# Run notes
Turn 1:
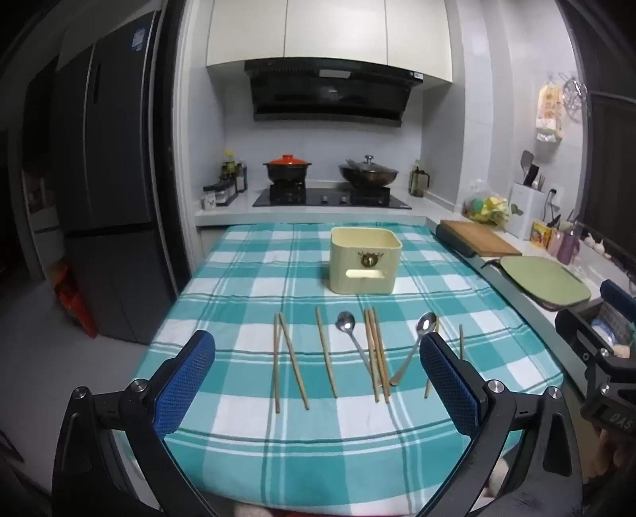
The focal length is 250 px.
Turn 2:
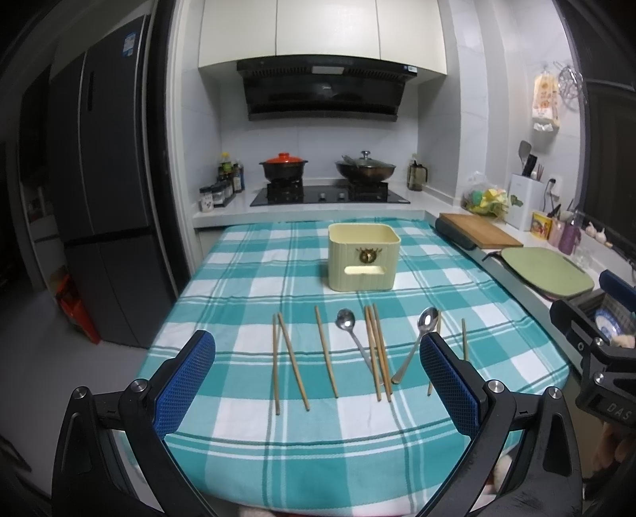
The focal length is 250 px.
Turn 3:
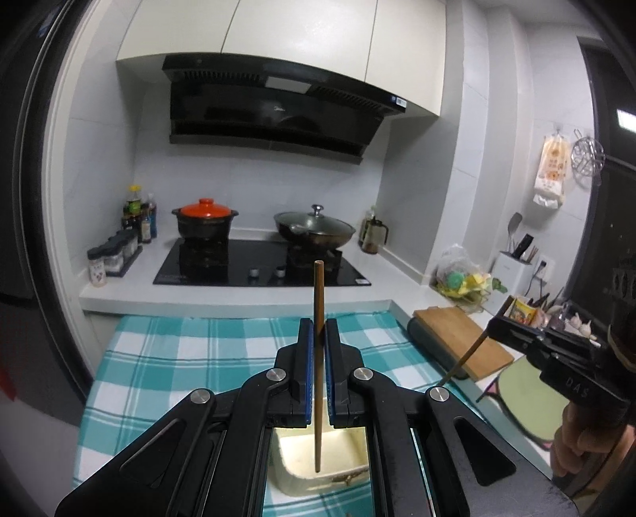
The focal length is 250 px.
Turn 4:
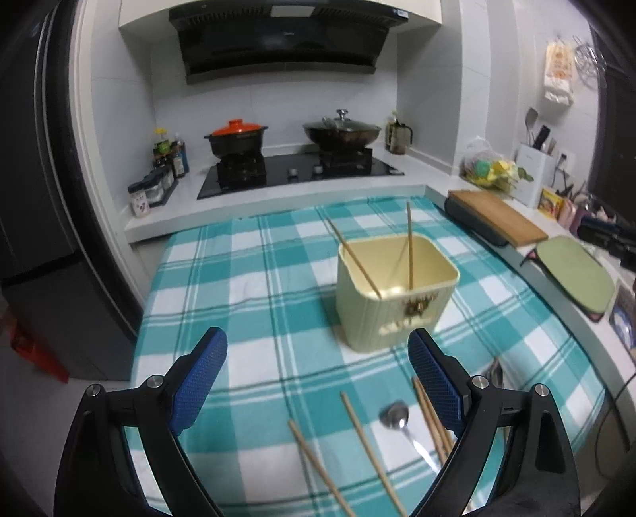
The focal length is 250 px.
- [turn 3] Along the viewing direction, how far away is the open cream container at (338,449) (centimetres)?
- 35.1 centimeters
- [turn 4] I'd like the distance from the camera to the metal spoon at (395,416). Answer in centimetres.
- 25.3 centimeters
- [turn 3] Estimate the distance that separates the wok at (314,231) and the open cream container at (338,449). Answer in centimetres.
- 66.3 centimeters
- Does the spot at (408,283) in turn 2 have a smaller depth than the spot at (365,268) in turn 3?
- Yep
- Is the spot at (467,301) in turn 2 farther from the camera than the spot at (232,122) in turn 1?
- Nope
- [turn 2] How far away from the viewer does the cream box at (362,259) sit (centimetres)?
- 52.8 centimeters
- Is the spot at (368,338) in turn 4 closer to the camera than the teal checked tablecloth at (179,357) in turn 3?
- Yep
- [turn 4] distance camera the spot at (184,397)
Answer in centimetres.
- 6.7 centimeters
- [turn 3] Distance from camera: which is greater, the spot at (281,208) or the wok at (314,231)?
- The spot at (281,208)
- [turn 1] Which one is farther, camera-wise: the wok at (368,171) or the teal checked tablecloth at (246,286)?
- The wok
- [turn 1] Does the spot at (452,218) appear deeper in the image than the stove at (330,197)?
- Nope
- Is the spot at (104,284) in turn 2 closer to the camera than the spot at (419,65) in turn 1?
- Nope
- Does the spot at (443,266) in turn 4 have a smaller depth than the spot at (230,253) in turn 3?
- Yep
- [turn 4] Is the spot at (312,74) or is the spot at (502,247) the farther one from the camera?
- The spot at (312,74)
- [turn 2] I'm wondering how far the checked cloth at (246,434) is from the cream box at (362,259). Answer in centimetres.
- 40.7 centimeters
